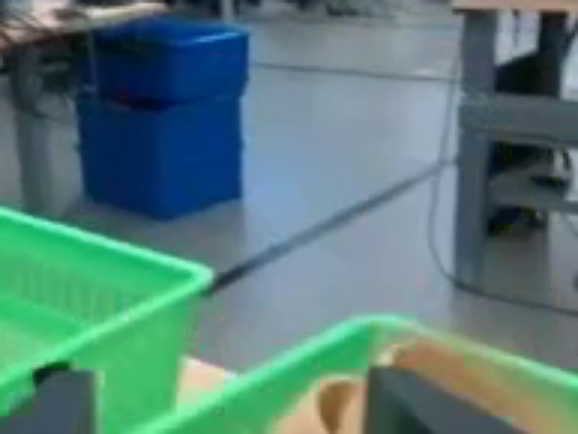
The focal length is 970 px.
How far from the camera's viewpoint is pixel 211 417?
20.9cm

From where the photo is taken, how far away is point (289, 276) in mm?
2695

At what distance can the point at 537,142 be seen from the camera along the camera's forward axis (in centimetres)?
244.3

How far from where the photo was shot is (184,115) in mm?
3047

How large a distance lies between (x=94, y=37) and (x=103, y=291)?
2860 millimetres

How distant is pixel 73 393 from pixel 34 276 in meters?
0.208

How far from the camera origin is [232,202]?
324.7 centimetres

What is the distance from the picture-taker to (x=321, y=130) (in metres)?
4.038

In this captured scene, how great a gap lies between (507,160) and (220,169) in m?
0.959

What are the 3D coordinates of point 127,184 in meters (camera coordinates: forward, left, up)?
(3.130, 0.538, 0.108)

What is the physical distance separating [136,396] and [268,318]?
2.210 m

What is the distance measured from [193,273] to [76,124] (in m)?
3.056

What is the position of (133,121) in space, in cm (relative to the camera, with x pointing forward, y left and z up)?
(303.5, 50.2, 30.4)

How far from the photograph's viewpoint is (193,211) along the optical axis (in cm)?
315.9

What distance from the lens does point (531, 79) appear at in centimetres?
266.5

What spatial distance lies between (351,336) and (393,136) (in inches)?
147.62

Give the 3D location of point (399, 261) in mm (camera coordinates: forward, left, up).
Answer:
(2777, -294, -126)

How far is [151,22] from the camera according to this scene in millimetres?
3251
